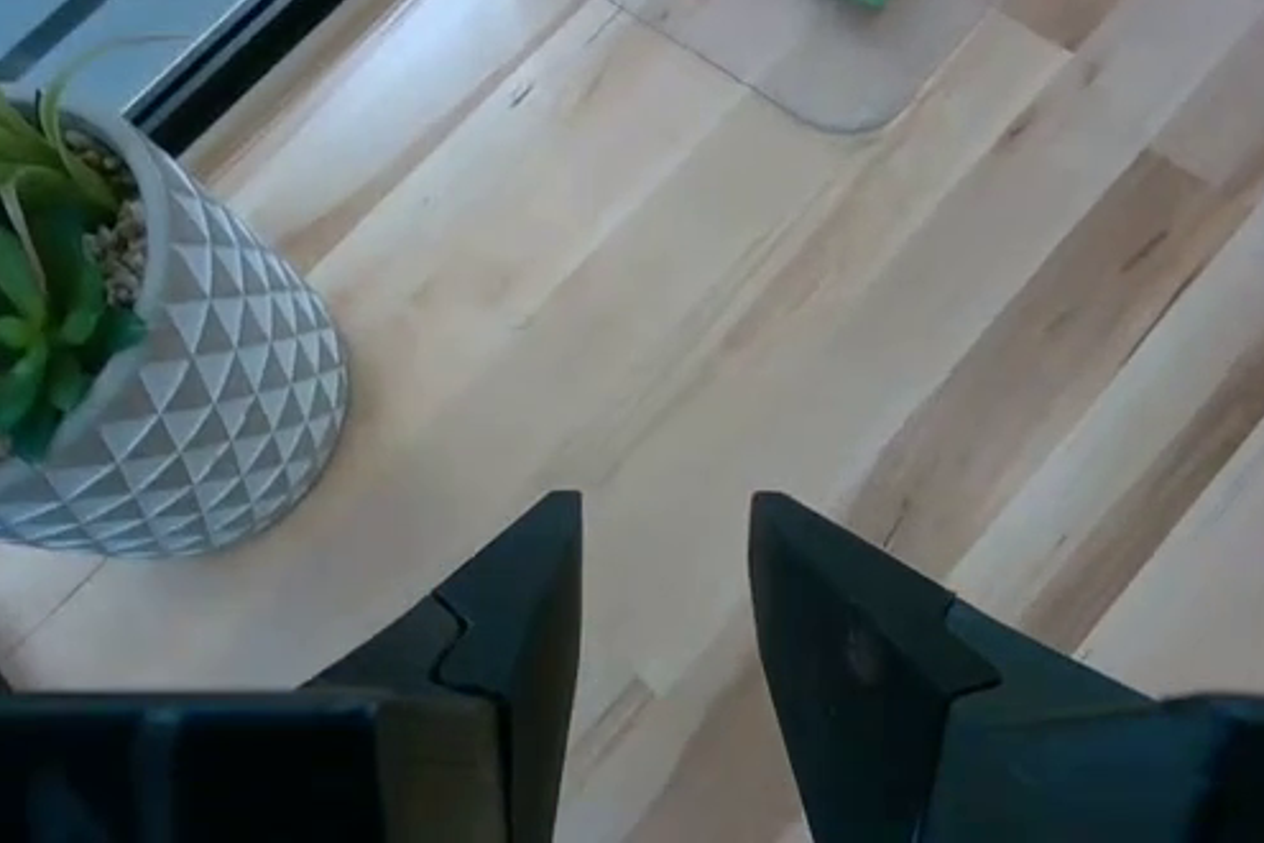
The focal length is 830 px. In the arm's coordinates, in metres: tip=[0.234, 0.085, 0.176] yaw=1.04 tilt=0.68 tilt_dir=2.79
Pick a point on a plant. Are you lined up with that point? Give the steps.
Plant: pixel (24, 307)
Spot straight below the gripper: (714, 617)
Error right in the picture ≈ -0.164 m
Error up in the picture ≈ 0.067 m
Picture right, in the arm's axes = (cos(yaw), sin(yaw)) = (cos(1.04), sin(1.04)) = (0.506, 0.862)
Picture up, in the arm's axes = (-sin(yaw), cos(yaw)) = (-0.862, 0.506)
Move = error right · picture right + error up · picture up = -0.164 · (0.506, 0.862) + 0.067 · (-0.862, 0.506) = (-0.141, -0.107) m
Goal = tip + move = (0.234, 0.085) + (-0.141, -0.107) = (0.093, -0.022) m
Distance to move = √((-0.141)² + (-0.107)²) = 0.177 m
Lined up (within 0.02 m)? 0.177 ≥ 0.02, so no
